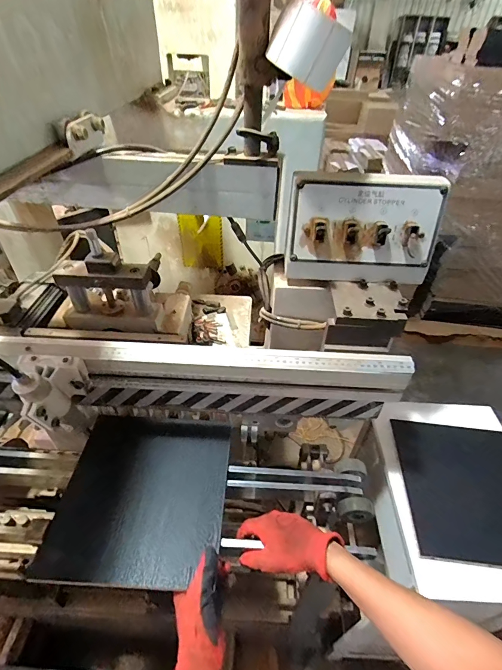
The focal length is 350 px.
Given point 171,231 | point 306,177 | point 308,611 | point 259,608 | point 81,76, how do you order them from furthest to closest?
point 171,231 > point 308,611 > point 259,608 > point 81,76 > point 306,177

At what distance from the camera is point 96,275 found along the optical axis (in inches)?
30.11

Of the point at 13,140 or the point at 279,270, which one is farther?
the point at 279,270

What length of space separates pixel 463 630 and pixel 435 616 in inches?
1.11

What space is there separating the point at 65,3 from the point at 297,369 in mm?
640

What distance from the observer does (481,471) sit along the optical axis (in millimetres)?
741

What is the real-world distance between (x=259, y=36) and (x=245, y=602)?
1123mm

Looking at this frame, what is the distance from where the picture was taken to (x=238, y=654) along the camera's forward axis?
3.498ft

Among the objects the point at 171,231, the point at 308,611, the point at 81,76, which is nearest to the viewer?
the point at 81,76

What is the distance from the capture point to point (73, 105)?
545mm

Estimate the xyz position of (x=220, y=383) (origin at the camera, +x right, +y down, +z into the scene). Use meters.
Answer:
(-0.049, 0.078, 0.575)

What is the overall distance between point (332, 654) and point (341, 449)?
0.758 metres

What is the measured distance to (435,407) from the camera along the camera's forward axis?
2.730 ft

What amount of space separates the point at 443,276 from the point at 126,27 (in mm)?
2004

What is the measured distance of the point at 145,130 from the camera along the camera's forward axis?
90.8 cm

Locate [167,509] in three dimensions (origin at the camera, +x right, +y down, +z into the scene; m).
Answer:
(-0.137, 0.287, 0.580)

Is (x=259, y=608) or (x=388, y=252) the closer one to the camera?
(x=388, y=252)

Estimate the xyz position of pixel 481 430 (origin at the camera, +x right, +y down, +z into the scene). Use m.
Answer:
(0.517, 0.213, 0.791)

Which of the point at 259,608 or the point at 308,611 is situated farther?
the point at 308,611

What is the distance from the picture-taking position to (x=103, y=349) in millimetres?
549

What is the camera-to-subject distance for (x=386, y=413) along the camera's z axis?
2.680 ft

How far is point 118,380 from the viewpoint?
581 mm

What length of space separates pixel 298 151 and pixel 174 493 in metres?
0.856
